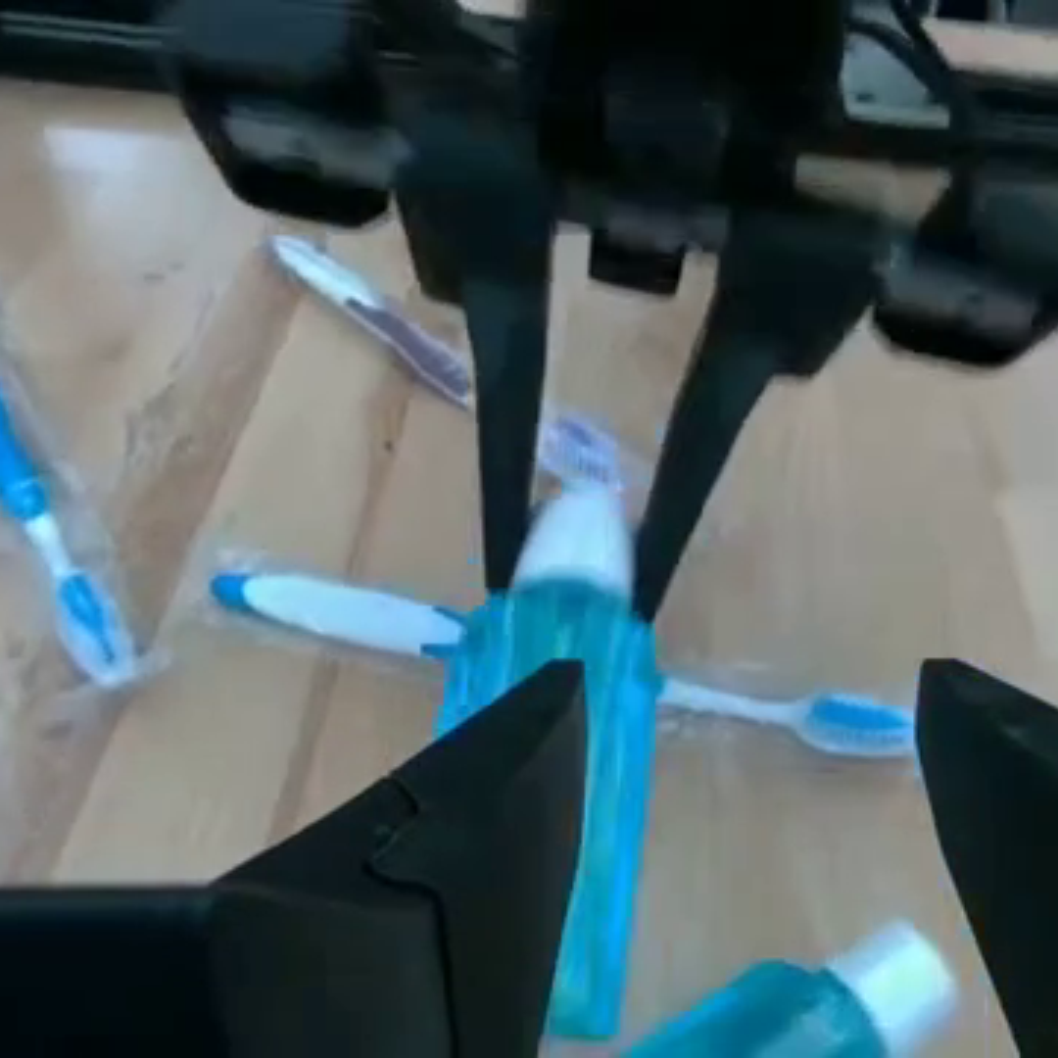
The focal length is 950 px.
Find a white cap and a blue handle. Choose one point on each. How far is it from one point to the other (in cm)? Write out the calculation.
White cap: pixel (894, 971), depth ~ 18.1 cm
Blue handle: pixel (4, 459), depth ~ 26.0 cm
Offset across the image ~ 24.9 cm
Depth offset = 26.0 - 18.1 = 7.9 cm
Straight-line distance = sqrt(offset across the image**2 + depth offset**2) = sqrt(24.9**2 + 7.9**2) = 26.1 cm
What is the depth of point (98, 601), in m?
0.224
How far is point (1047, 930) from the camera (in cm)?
7.7
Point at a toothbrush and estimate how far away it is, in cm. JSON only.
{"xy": [89, 627], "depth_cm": 21.8}
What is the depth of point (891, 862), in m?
0.216
